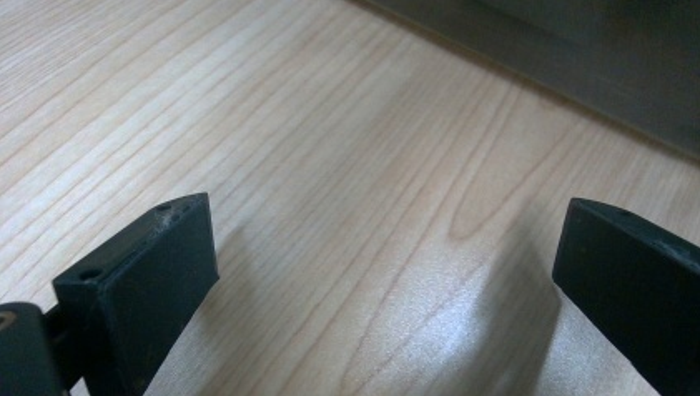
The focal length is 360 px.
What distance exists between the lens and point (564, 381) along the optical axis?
0.294 ft

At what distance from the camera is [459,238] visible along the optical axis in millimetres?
103

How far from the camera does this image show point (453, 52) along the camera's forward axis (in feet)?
0.424

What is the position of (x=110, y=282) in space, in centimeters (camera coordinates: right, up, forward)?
(-3.7, -1.3, 5.5)

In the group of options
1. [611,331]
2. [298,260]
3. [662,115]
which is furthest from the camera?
[662,115]

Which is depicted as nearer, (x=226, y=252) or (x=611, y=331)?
(x=611, y=331)

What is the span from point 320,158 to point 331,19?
59mm

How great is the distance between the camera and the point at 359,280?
0.097 m

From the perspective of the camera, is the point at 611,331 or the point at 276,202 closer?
the point at 611,331

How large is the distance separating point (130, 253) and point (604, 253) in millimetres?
90

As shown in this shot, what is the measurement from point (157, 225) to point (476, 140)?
0.307ft

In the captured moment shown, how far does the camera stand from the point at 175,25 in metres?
0.129

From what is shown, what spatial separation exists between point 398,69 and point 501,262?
7.2cm

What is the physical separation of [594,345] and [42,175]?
161mm

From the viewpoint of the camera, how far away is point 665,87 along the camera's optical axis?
0.125m

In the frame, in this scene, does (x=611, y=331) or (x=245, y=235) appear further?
(x=245, y=235)

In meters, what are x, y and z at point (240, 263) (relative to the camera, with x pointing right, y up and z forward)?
(-0.030, -0.018, 0.098)

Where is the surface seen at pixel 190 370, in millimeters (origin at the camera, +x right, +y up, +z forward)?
(-39, -42, 88)

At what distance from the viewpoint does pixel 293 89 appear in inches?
4.74

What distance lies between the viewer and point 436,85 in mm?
123

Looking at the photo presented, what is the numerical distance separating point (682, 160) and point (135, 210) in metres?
0.170

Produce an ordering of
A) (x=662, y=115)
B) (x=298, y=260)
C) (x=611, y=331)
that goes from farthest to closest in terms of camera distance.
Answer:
(x=662, y=115), (x=298, y=260), (x=611, y=331)

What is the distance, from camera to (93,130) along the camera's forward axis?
112 millimetres
